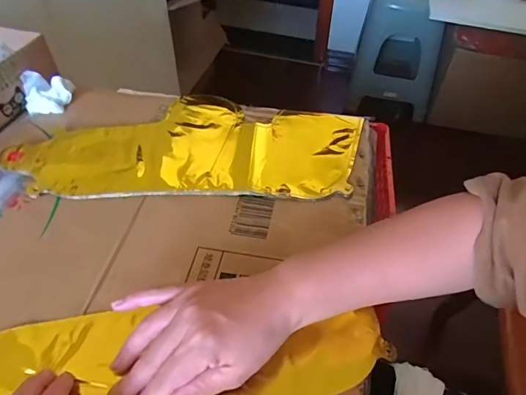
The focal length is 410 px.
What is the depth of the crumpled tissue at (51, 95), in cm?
54.1
